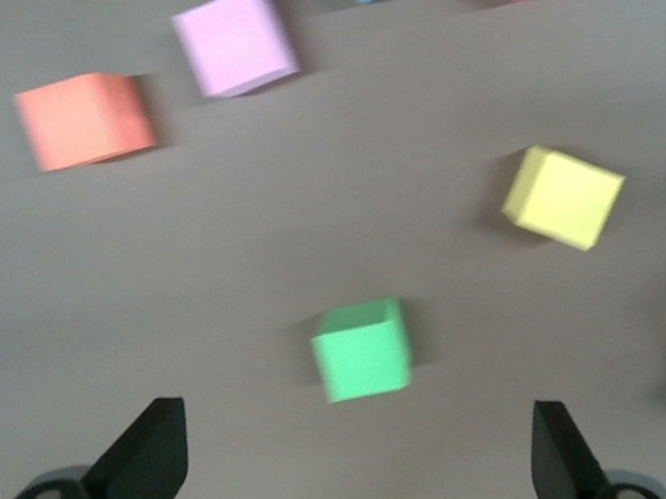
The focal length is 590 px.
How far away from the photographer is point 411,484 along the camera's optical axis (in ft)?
1.916

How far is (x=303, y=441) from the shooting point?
0.584 metres

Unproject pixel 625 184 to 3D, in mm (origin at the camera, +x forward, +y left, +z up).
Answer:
(491, -257, 56)

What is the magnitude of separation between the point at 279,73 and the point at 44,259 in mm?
278

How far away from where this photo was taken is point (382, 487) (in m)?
0.588

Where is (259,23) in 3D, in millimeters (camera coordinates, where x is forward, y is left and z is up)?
(434, 54, 168)

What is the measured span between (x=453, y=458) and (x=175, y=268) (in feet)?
1.045

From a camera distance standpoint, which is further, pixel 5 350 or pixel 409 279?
pixel 5 350

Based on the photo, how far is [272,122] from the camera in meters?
0.510

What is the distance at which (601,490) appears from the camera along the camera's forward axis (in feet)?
0.354

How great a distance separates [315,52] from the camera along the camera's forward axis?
19.33 inches

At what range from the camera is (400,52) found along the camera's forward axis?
484 mm

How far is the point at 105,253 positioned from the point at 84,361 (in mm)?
109

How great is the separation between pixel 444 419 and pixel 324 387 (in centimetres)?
11.8

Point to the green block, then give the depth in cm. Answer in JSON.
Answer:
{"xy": [361, 349], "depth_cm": 48.8}

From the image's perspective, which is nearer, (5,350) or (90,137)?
(90,137)

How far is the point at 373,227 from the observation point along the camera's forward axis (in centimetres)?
52.4

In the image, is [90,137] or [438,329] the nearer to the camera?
[90,137]
